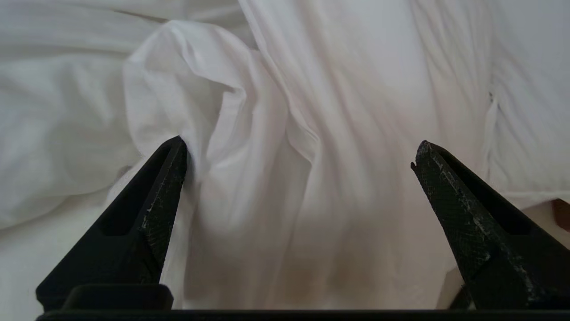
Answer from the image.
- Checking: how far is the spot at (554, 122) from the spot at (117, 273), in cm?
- Around 54.1 cm
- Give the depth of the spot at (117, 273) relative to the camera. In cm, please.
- Around 6.5 cm
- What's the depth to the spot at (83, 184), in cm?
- Around 13.6 cm
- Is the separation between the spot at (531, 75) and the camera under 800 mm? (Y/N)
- Y
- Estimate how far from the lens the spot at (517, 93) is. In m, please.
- Around 0.415 m
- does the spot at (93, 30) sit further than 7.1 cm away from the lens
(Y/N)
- Y
